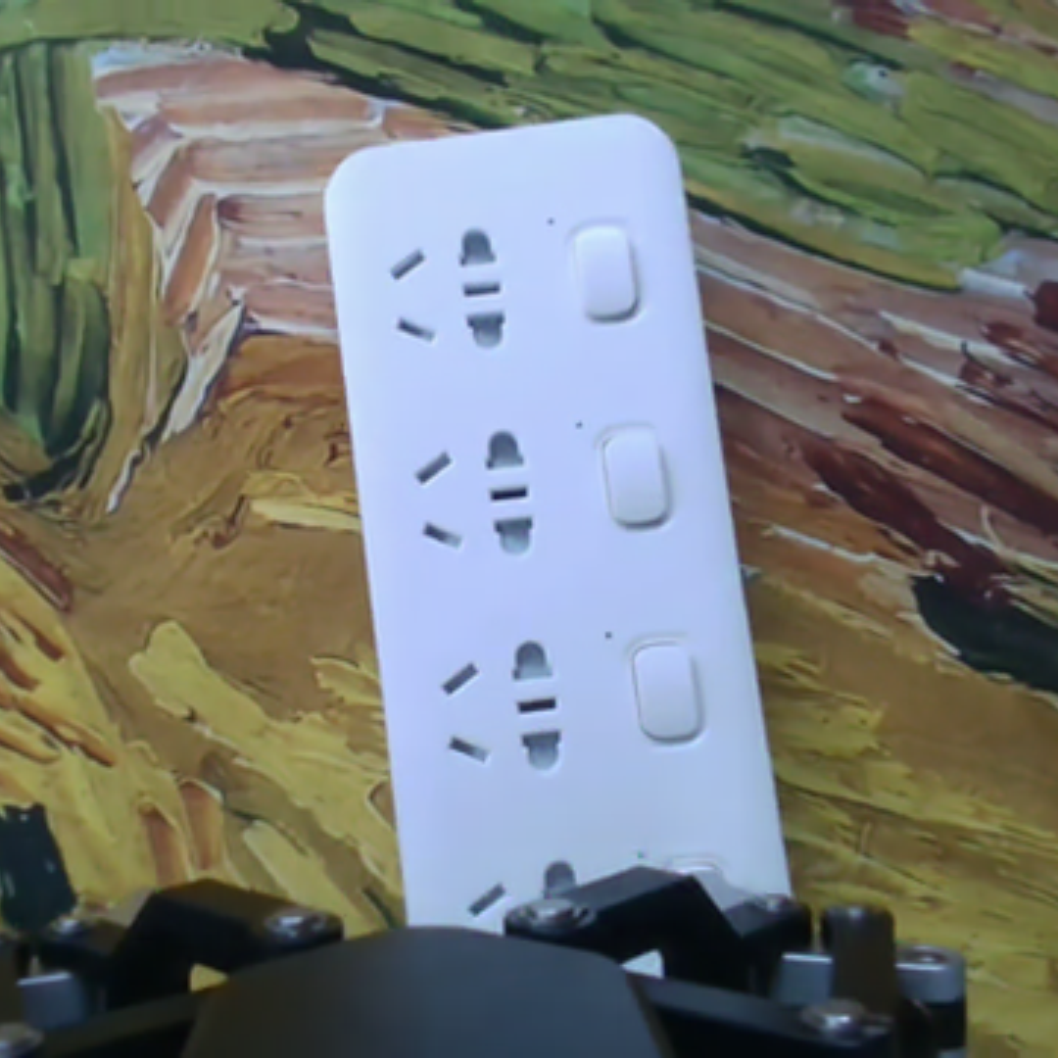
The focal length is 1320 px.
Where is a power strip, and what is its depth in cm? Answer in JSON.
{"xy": [545, 504], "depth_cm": 25.7}
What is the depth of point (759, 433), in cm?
28.7
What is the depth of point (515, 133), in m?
0.266
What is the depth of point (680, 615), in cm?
25.4
